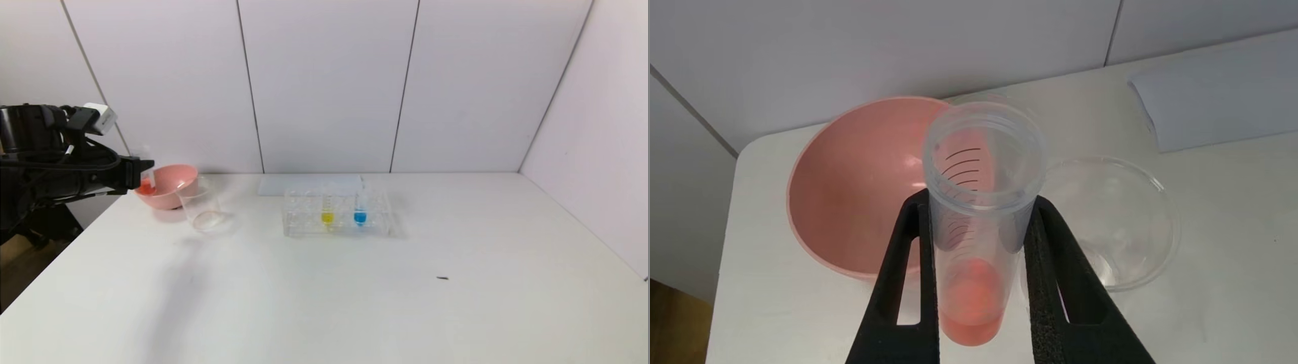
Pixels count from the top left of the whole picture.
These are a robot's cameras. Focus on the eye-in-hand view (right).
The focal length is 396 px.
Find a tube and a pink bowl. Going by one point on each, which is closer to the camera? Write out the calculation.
Tube: at (973, 256), depth ≈ 11.6 cm
Pink bowl: at (844, 182), depth ≈ 33.0 cm
Depths: 11.6 < 33.0
Closer to the camera: tube
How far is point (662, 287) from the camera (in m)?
1.203
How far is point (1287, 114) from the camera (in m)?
0.335
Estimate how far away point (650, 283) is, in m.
1.216
